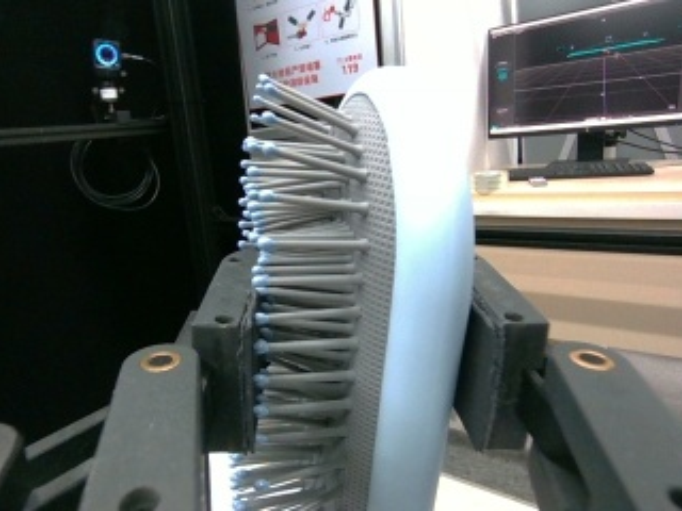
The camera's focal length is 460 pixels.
> State how much farther from the camera the surface at 382,33 is than the surface at 576,409. Measure in m. Digits only.
1.209
> Tell me how far into the scene the surface at 642,116 sits, measured from the camera. Measure in m. Digits only.
1.401
> Which of the surface at 352,179 and the surface at 35,239 is the camera farther from?
surface at 35,239
> Estimate depth: the surface at 11,186. Measure in m. Digits only.
1.129
> At what distance from the camera does the surface at 591,314 appear? Measure in m. Digits only.
1.270
> Estimate how far the surface at 576,409 lies from the surface at 11,186 in the physical scene. Measure in m. Digits only.
1.395
